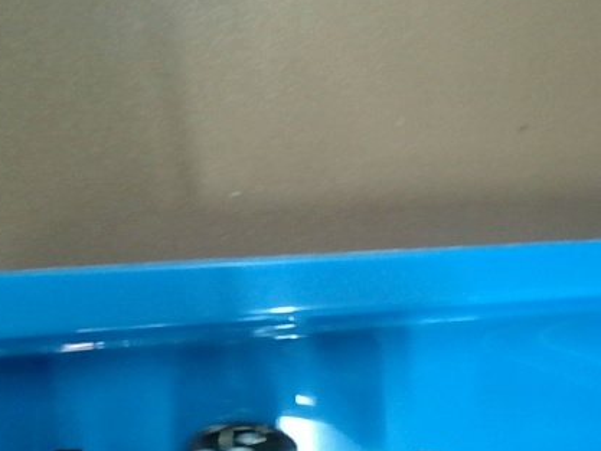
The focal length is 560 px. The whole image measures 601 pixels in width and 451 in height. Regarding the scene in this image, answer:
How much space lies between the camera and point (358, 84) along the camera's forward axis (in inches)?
6.43

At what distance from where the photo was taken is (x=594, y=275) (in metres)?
0.141

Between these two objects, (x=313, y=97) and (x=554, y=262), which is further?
(x=313, y=97)

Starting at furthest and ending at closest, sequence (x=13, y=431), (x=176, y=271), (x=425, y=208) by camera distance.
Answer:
(x=425, y=208) → (x=13, y=431) → (x=176, y=271)

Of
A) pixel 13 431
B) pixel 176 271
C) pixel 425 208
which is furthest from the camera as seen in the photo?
pixel 425 208

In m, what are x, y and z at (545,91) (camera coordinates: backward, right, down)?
(-0.175, 0.074, -0.040)

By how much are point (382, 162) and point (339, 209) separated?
1.9cm

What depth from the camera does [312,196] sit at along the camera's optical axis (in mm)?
161

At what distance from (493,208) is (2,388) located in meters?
0.148

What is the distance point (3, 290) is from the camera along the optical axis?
0.369 feet

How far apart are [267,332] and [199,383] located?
24 millimetres

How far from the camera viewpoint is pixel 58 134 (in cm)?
14.7

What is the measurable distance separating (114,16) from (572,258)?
5.23 inches

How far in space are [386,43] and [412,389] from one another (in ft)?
0.332

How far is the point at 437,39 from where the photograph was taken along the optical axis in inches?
6.62

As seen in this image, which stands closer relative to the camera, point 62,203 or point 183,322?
point 183,322

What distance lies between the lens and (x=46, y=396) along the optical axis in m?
0.143

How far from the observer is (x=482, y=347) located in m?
0.170

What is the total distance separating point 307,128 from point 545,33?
0.260ft

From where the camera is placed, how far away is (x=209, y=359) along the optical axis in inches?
5.99

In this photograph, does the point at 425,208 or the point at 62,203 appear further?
the point at 425,208

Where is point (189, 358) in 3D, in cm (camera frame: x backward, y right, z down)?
(-15.1, -3.1, 3.7)

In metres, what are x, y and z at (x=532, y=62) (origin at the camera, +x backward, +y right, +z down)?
(-0.174, 0.070, -0.049)
